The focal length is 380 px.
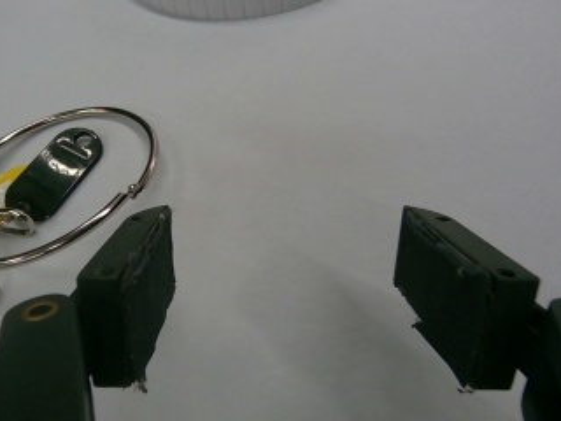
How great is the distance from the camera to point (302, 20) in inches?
7.91

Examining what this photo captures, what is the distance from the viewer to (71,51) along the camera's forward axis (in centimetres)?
19.8

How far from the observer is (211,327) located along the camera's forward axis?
0.409ft

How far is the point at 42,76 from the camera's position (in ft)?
0.621

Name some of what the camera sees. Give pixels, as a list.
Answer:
- large metal ring (69, 188)

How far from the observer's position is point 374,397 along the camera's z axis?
11.4cm

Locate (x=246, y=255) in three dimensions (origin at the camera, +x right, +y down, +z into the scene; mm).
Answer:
(-13, 16, 137)

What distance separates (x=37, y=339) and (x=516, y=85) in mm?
196

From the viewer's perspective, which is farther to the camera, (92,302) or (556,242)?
(556,242)

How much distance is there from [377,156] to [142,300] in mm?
114

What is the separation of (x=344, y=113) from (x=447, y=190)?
0.053 meters

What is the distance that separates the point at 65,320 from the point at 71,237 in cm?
6.9

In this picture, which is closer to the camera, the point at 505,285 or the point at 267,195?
the point at 505,285

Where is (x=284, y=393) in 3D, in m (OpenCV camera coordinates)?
(0.001, 0.055, 0.114)

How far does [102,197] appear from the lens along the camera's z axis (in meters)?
0.151

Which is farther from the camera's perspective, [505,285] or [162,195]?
[162,195]

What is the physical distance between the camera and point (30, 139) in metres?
0.168

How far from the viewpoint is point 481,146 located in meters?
0.157
